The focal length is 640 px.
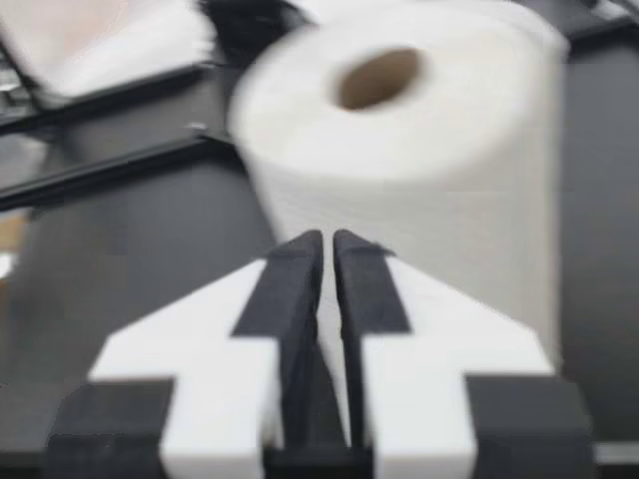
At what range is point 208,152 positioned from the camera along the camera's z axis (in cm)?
76.9

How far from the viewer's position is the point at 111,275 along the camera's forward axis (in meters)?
0.642

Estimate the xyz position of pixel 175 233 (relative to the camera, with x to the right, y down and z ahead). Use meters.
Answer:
(-0.148, -0.017, 0.669)

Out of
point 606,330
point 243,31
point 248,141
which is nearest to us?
point 248,141

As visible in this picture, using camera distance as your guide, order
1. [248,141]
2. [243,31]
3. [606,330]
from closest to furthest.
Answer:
1. [248,141]
2. [606,330]
3. [243,31]

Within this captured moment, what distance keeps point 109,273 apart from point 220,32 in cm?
28.8

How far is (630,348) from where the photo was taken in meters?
0.467

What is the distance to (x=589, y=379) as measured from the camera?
45.6cm

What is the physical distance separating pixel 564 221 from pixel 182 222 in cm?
38.3

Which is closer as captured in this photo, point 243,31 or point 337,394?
point 337,394

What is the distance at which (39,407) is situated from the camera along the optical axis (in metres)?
0.537

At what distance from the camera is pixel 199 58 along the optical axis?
3.101 ft

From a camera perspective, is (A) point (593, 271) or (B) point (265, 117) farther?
(A) point (593, 271)

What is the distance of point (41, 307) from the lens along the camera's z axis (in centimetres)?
62.9

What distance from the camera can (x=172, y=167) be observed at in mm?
762

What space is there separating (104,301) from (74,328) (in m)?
0.037

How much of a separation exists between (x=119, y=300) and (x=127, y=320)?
0.030 metres

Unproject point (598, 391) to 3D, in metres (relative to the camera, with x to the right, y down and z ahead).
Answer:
(0.199, 0.101, 0.448)

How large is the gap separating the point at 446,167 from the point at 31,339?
1.626ft

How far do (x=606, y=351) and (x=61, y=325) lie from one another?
476 millimetres

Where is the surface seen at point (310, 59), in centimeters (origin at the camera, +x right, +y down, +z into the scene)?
(-0.3, -9.3, 31.3)

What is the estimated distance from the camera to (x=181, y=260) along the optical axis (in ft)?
2.082
